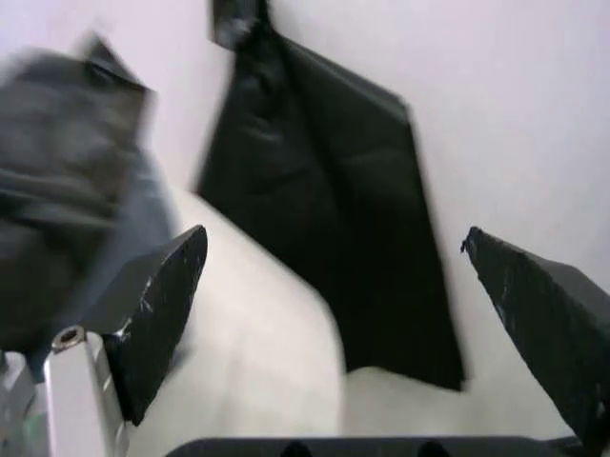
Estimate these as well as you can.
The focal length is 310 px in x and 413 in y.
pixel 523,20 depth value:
0.31 m
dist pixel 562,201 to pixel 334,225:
0.26 m
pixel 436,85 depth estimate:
0.34 m
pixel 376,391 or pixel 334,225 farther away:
pixel 376,391
